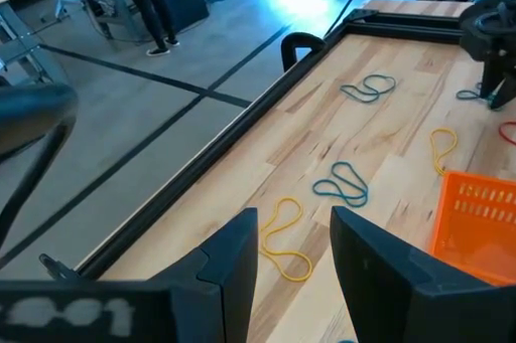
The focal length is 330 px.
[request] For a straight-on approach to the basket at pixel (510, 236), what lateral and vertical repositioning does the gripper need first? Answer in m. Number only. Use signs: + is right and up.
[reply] [+0.246, -0.132]
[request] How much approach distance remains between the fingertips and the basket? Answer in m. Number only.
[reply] 0.200
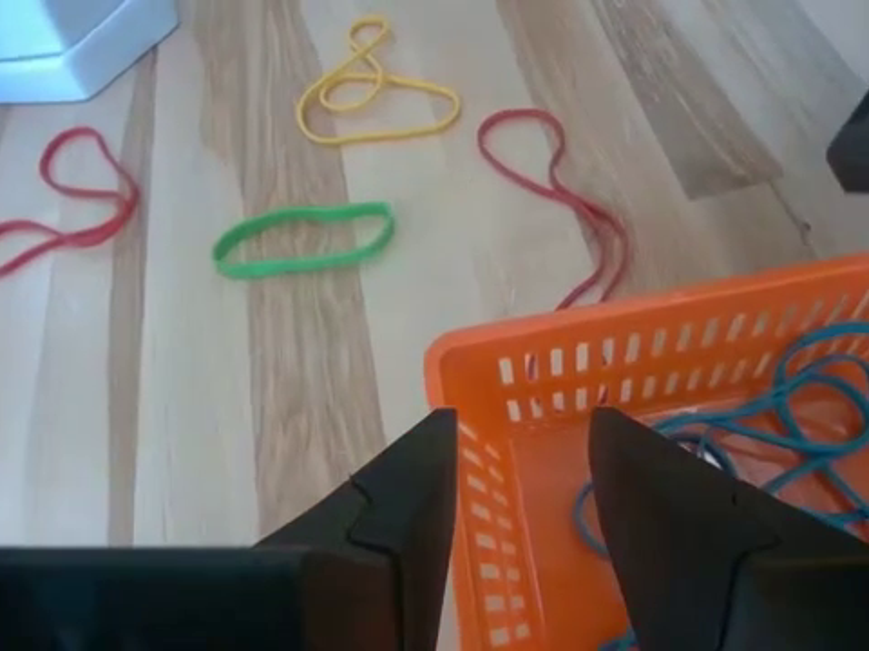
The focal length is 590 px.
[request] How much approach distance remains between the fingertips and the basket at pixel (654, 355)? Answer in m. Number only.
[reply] 0.058
